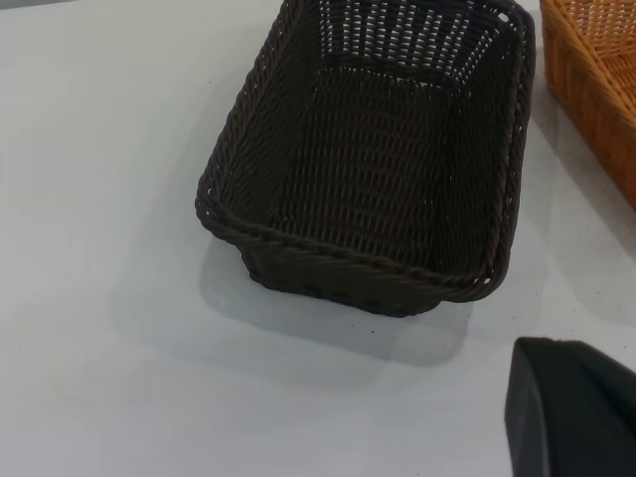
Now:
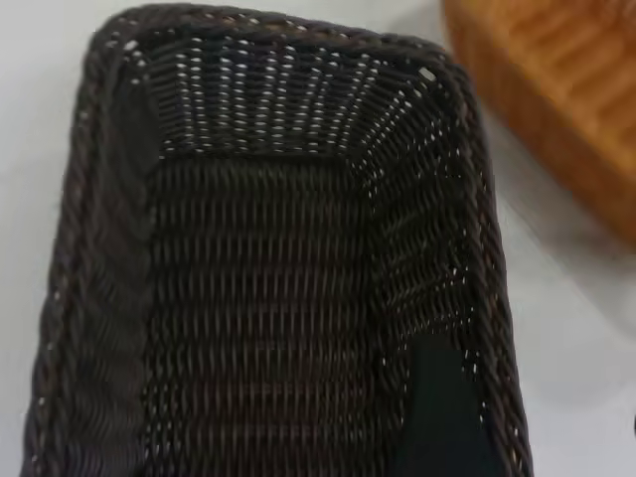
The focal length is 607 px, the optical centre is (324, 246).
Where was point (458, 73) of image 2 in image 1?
[523, 14]
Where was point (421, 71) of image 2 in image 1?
[500, 15]
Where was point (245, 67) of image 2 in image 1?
[387, 4]
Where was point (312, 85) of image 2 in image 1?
[428, 23]
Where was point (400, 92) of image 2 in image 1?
[486, 31]
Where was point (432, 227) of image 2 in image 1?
[489, 102]
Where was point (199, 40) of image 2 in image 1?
out of view
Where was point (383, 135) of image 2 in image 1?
[473, 67]
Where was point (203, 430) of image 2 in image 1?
[316, 202]
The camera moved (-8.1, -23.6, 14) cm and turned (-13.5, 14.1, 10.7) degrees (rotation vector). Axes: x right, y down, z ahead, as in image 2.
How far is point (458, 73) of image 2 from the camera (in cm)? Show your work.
Match in image 1: (523, 14)
Lens distortion: small
Without the rotation = (523, 14) rotated by (13.5, -14.1, -10.7) degrees = (319, -178)
Disparity in y = -178 - 73 = -251 px
Pixels from centre = -178 - 246 = -424 px
Depth = (focal length · move down - pixels from centre · move ahead) / disparity = (607 · (-23.6) - (-424) · 14) / (-251) = (-14325.2 - (-5936)) / (-251) = -8389.2 / (-251) = 33.4 cm
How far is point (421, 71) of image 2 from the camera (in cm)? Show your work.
Match in image 1: (500, 15)
Lens distortion: small
Without the rotation = (500, 15) rotated by (13.5, -14.1, -10.7) degrees = (295, -175)
Disparity in y = -175 - 71 = -246 px
Pixels from centre = -175 - 246 = -421 px
Depth = (focal length · move down - pixels from centre · move ahead) / disparity = (607 · (-23.6) - (-421) · 14) / (-246) = (-14325.2 - (-5894)) / (-246) = -8431.2 / (-246) = 34.3 cm
